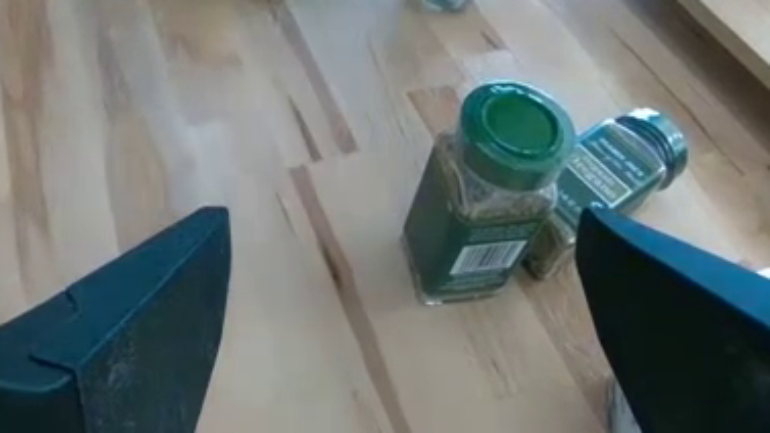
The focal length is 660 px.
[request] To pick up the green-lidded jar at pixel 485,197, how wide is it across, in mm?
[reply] 50mm
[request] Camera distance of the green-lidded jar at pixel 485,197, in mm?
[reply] 251mm
